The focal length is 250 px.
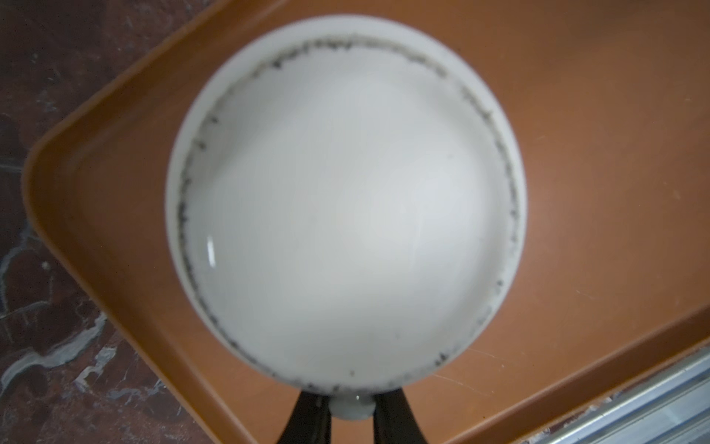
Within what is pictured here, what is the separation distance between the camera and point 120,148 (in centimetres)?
12.4

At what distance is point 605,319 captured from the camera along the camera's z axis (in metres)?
0.15

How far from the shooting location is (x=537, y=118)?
12.8cm

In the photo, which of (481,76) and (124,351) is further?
(124,351)

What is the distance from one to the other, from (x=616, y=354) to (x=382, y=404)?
18.5cm

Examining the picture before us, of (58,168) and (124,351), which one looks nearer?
(58,168)

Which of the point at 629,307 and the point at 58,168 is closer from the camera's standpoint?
the point at 58,168

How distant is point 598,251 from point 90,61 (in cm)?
28.4

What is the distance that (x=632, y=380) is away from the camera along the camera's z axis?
148 millimetres

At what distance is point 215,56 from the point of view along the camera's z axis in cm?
11.7

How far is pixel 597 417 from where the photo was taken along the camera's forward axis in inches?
6.70

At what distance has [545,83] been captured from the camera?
125 mm

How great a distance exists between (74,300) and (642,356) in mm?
339

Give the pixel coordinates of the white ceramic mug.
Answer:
(346,200)

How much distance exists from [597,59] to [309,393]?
18.7 cm

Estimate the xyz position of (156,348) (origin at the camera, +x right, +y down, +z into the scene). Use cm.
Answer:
(-11.1, 6.7, 14.0)

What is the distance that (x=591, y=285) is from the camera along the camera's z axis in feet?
0.48

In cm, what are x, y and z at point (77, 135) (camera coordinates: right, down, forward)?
(-13.2, -3.8, 11.9)
